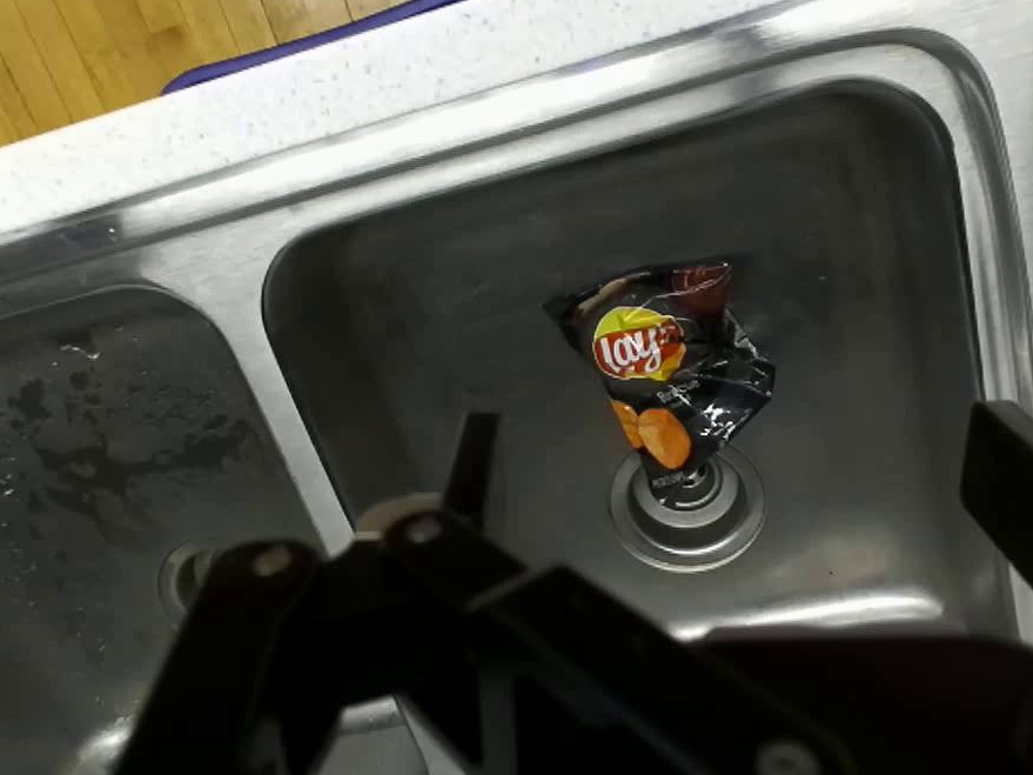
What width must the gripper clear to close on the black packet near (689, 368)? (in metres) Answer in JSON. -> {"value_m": 0.098}
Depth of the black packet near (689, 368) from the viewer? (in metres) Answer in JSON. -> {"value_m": 0.539}
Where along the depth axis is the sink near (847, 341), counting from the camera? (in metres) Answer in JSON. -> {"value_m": 0.567}
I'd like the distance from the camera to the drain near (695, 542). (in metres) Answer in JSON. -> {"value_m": 0.652}
